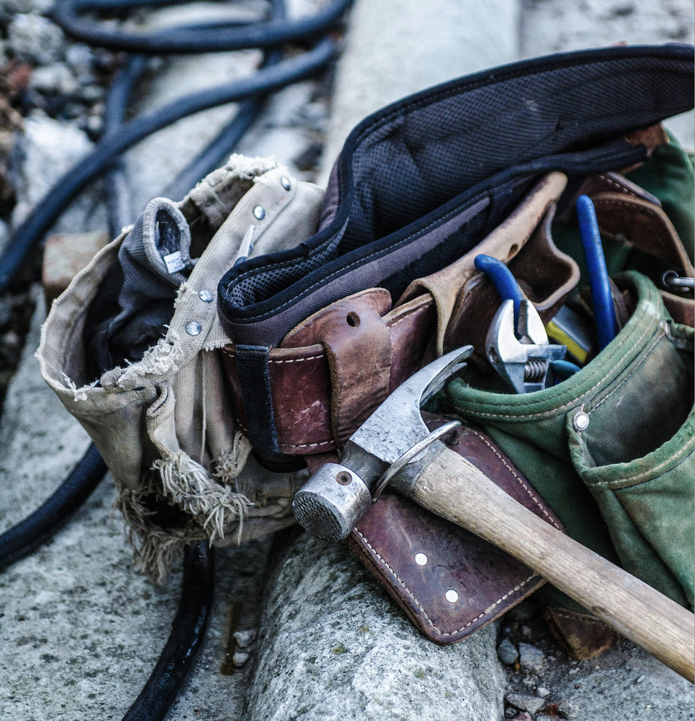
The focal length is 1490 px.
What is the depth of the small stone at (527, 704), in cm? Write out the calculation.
Opposite edges: (504, 699), (542, 705)
Actual size ≈ 2.1 cm
Size in the image = sqrt((542 - 504)^2 + (705 - 699)^2) = 38 px
Distance from the camera = focal length * actual size / size in the image = 1490 * 2.1 / 38 = 82.3 cm
